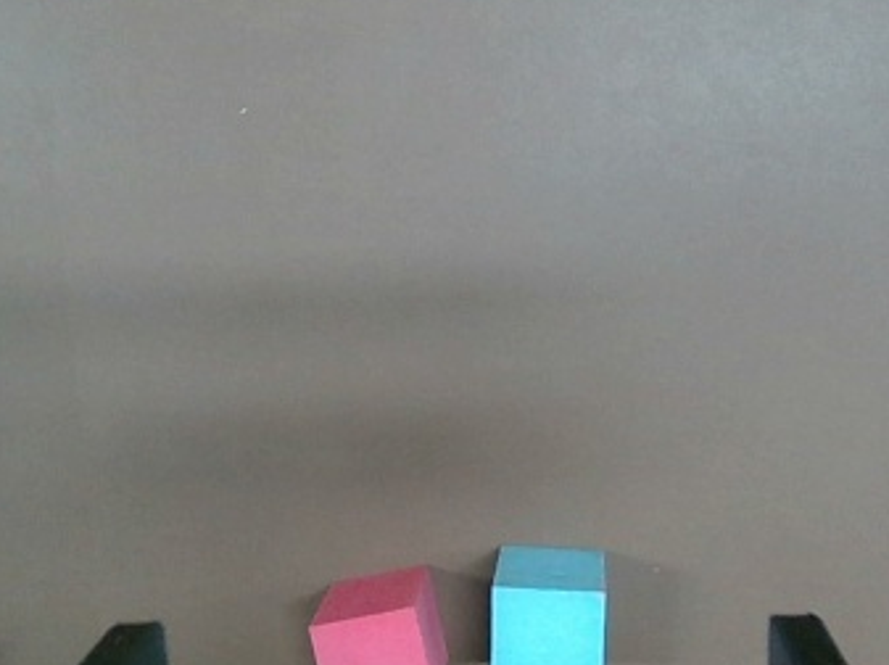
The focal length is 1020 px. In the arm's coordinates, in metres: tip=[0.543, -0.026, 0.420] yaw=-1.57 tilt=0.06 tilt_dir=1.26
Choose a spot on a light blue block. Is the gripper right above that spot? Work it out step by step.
Light blue block: at (547, 587)
Where the gripper would land: (553, 292)
Error right in the image: about -0.003 m
Error up in the image: about -0.155 m
Image right, in the arm's axes = (cos(yaw), sin(yaw)) = (cos(-1.57), sin(-1.57)) = (0.001, -1.000)
Image up, in the arm's axes = (-sin(yaw), cos(yaw)) = (1.000, 0.001)
Move = error right * image right + error up * image up = -0.003 * (0.001, -1.000) + (-0.155) * (1.000, 0.001) = (-0.155, 0.003) m
New position = tip + move = (0.543, -0.026) + (-0.155, 0.003) = (0.388, -0.023) m
Length of the move = sqrt((-0.155)^2 + 0.003^2) = 0.155 m
Lined up (within 0.02 m)? 0.155 >= 0.02, so no
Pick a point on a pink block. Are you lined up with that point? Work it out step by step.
Pink block: at (378, 637)
Where the gripper would land: (553, 292)
Error right in the image: about -0.094 m
Error up in the image: about -0.181 m
Image right, in the arm's axes = (cos(yaw), sin(yaw)) = (cos(-1.57), sin(-1.57)) = (0.001, -1.000)
Image up, in the arm's axes = (-sin(yaw), cos(yaw)) = (1.000, 0.001)
Move = error right * image right + error up * image up = -0.094 * (0.001, -1.000) + (-0.181) * (1.000, 0.001) = (-0.181, 0.094) m
New position = tip + move = (0.543, -0.026) + (-0.181, 0.094) = (0.362, 0.068) m
Length of the move = sqrt((-0.181)^2 + 0.094^2) = 0.204 m
Lined up (within 0.02 m)? 0.204 >= 0.02, so no
